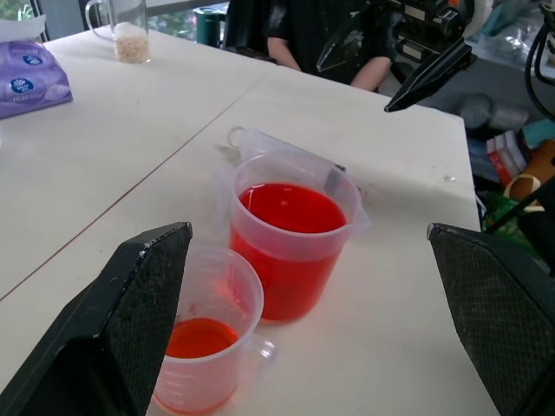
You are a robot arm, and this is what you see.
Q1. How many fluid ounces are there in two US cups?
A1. 16 fluid ounces

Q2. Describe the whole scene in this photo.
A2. Two translucent plastic measuring cups holding red liquid stand on a white table, between the dark jaws of a gripper. A purple package and a clear jar are further back on the table. Someone in dark clothing sits at the far side, near another piece of black robotic equipment.

Q3. Which is the far one, the little orange-red liquid located at column 199, row 336 or the point at column 33, row 95?
A3. point at column 33, row 95

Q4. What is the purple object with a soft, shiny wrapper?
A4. It looks like a plastic-wrapped pack of tissues.

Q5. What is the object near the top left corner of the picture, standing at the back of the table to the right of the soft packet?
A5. It is a clear jar or mug with a handle, with some pale grain-like material in the bottom.

Q6. How far are the point at column 240, row 130 and the little orange-red liquid located at column 199, row 336 from each other (m)?
A6. 0.306

Q7. Along the optical axis, what's the offset from the point at column 91, row 217 to the point at column 240, row 130 (m)?
A7. 0.161

